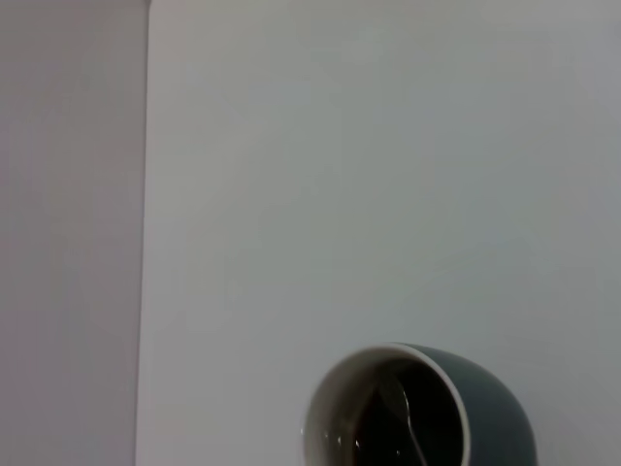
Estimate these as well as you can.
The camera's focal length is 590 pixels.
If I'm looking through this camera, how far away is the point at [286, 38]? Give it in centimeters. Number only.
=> 50.6
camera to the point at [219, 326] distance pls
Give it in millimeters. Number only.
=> 438
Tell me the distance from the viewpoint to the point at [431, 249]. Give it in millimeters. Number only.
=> 358
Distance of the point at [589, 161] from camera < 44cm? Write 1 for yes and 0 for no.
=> 1
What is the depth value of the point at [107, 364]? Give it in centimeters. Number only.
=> 45.4
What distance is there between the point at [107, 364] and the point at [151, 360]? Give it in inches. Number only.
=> 1.3
